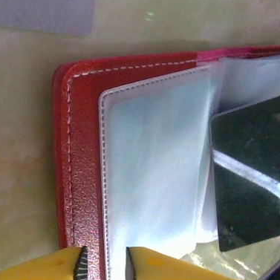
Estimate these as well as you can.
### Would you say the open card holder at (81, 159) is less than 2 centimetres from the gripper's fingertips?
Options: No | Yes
No

